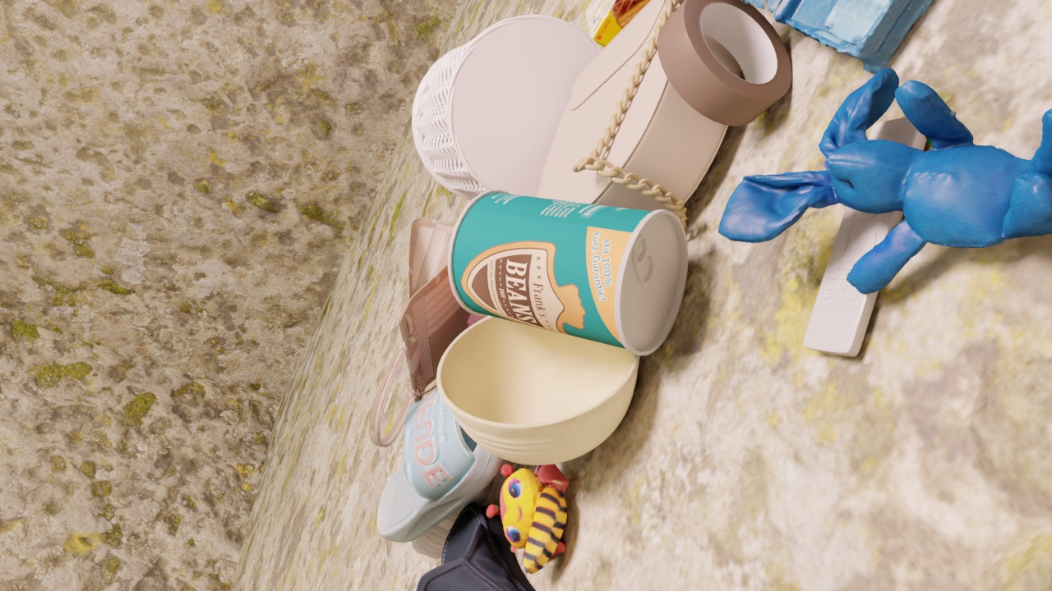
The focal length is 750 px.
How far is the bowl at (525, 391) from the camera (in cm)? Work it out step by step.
Endpoints: (436, 385), (635, 385)
Actual span ≈ 15.1 cm
Apparent span = 635 − 436 = 199 px
Distance from the camera = focal length × actual span ÷ apparent span = 750 × 15.1 ÷ 199 = 56.9 cm
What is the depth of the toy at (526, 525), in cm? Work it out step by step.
Endpoints: (528, 469), (528, 573)
Actual span ≈ 8.3 cm
Apparent span = 573 − 469 = 104 px
Distance from the camera = focal length × actual span ÷ apparent span = 750 × 8.3 ÷ 104 = 59.9 cm
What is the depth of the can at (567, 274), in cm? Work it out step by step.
Endpoints: (448, 260), (684, 286)
Actual span ≈ 17.3 cm
Apparent span = √((684 − 448)² + (286 − 260)²) = 237 px
Distance from the camera = focal length × actual span ÷ apparent span = 750 × 17.3 ÷ 237 = 54.7 cm
